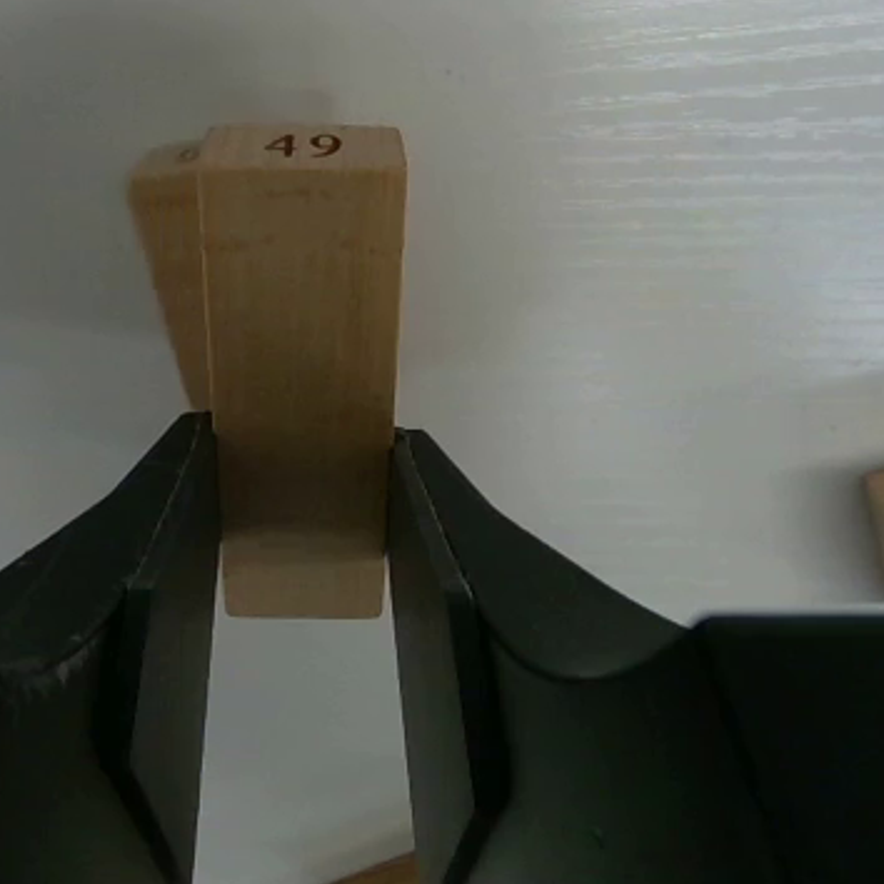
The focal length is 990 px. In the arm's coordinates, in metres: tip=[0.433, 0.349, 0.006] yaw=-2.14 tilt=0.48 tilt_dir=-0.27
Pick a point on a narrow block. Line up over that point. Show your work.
Narrow block: pixel (163, 188)
Spot straight below the gripper: (299, 444)
Error right in the picture ≈ -0.023 m
Error up in the picture ≈ 0.035 m
Picture right, in the arm's axes = (cos(yaw), sin(yaw)) = (cos(-2.14), sin(-2.14)) = (-0.539, -0.842)
Picture up, in the arm's axes = (-sin(yaw), cos(yaw)) = (0.842, -0.539)
Move = error right × picture right + error up × picture up = -0.023 × (-0.539, -0.842) + 0.035 × (0.842, -0.539) = (0.042, 0.001) m
Target = tip + move = (0.433, 0.349) + (0.042, 0.001) = (0.475, 0.350) m
Length of the move = √(0.042² + 0.001²) = 0.042 m
Lined up before the move (within 0.02 m)? 0.042 ≥ 0.02, so no
